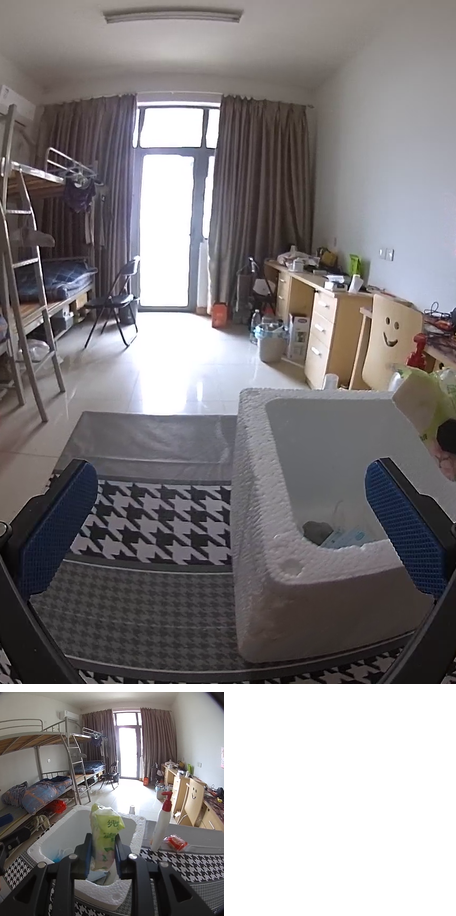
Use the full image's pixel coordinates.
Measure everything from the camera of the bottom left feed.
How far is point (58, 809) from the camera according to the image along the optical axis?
1.717 metres

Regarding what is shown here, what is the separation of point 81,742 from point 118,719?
1.668 m

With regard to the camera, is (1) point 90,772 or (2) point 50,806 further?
(1) point 90,772

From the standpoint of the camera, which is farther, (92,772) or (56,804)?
(92,772)

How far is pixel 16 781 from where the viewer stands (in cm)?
146.7

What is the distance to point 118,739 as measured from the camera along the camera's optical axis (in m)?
3.265

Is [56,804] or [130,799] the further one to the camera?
[130,799]

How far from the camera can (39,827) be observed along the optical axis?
4.564 ft

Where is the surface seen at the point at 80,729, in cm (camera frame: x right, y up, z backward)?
(-113.6, 294.4, -322.3)

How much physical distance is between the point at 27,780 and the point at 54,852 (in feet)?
8.013

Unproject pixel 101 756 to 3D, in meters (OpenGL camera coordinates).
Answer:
(-0.323, 1.584, -3.233)

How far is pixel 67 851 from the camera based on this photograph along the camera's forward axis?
21.1cm

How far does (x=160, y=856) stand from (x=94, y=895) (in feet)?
0.934

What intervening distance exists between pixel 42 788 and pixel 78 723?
3317 mm

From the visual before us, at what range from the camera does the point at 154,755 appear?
305.8 centimetres

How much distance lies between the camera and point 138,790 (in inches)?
113.14

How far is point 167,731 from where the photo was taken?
8.291 feet

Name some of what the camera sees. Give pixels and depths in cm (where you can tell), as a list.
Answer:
- open white foam box (135, 842): 15.8 cm
- houndstooth mat (188, 864)
- red packet (176, 843): 30.6 cm
- green tissue pack (105, 838): 10.5 cm
- pump bottle (161, 826): 27.2 cm
